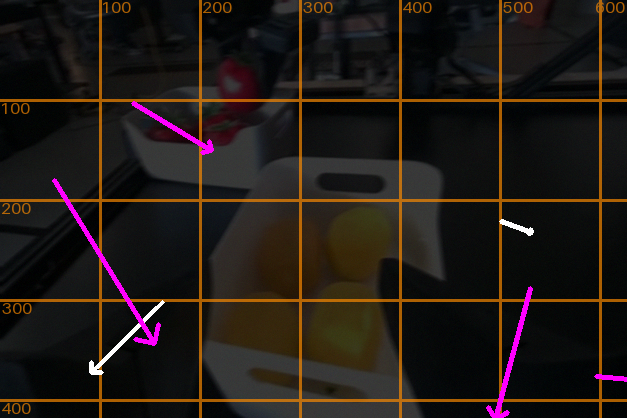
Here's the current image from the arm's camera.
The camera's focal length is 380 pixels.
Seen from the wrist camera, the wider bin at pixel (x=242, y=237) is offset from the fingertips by twenty-eight millimetres to the left.
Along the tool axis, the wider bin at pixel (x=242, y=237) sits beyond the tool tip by one hundred fifty-one millimetres.
